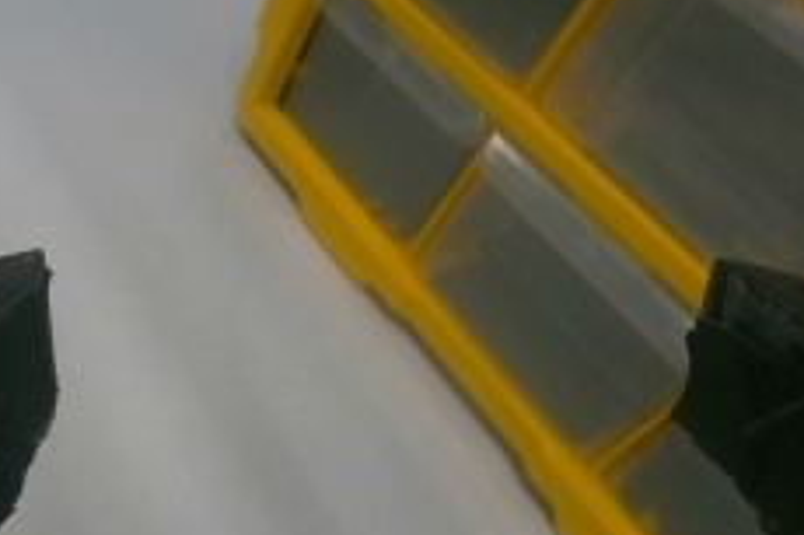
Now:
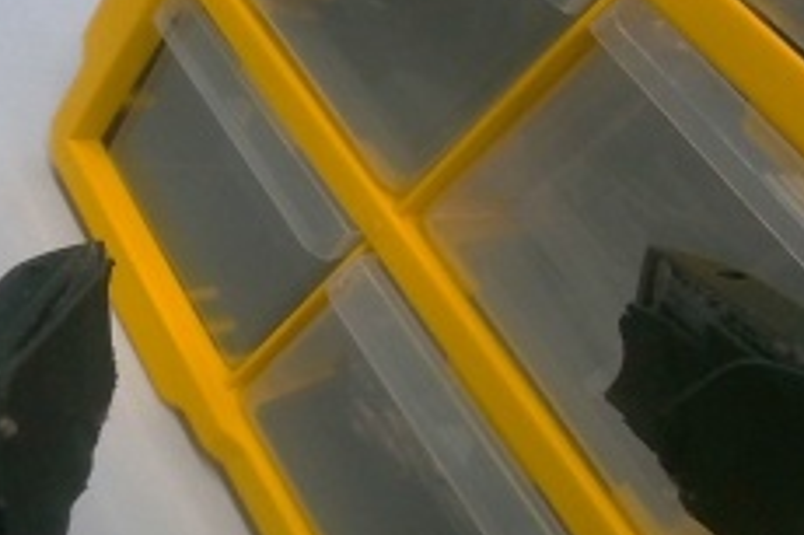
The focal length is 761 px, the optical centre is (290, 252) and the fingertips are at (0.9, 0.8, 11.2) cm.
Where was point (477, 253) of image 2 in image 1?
[585, 117]
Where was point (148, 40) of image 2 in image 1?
[310, 17]
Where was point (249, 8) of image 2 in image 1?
out of view
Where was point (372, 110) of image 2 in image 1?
[489, 31]
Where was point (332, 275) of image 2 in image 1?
[478, 154]
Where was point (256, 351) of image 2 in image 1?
[423, 230]
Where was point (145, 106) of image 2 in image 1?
[306, 73]
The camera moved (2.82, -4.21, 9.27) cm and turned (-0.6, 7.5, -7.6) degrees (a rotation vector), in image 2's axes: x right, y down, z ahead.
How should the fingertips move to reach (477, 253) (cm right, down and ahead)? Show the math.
Same point in image 1: (585, 117)
Lens distortion: small
Corrected for the turn = (585, 117) rotated by (0.6, -7.5, 7.6) degrees = (491, 147)
Shift in y = 147 - 253 = -106 px
Pixels from centre = 147 - 252 = -105 px
Depth = (focal length * move down - pixels from centre * move ahead) / shift = (761 * (-4.21) - (-105) * 9.27) / (-106) = (-3203.81 - (-973.35)) / (-106) = -2230.46 / (-106) = 21.0 cm
Right of the camera = (x - centre x) * depth / focal length = (477 - 290) * 21.0 / 761 = 5.2 cm
Down from the camera = (y - centre y) * depth / focal length = (253 - 252) * 21.0 / 761 = 0.0 cm
Offset = (right, down, depth) - fingertips = (5.2, 0.0, 21.0) - (0.9, 0.8, 11.2) = (4.3, -0.8, 9.8) cm
Is that point where the fingertips would close? no
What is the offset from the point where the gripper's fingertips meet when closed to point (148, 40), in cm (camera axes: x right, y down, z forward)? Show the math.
Same point in image 1: (310, 17)
Lens distortion: small
Corrected for the turn = (310, 17) rotated by (0.6, -7.5, 7.6) degrees = (242, 6)
Shift in x = 242 - 148 = 94 px
Pixels from centre = 242 - 290 = -48 px
Depth = (focal length * move right - pixels from centre * move ahead) / shift = (761 * 2.82 - (-48) * 9.27) / 94 = (2146.02 - (-444.96)) / 94 = 2590.98 / 94 = 27.6 cm
Right of the camera = (x - centre x) * depth / focal length = (148 - 290) * 27.6 / 761 = -5.2 cm
Down from the camera = (y - centre y) * depth / focal length = (40 - 252) * 27.6 / 761 = -7.7 cm
Offset = (right, down, depth) - fingertips = (-5.2, -7.7, 27.6) - (0.9, 0.8, 11.2) = (-6.1, -8.5, 16.4) cm
Is that point where the fingertips would close? no
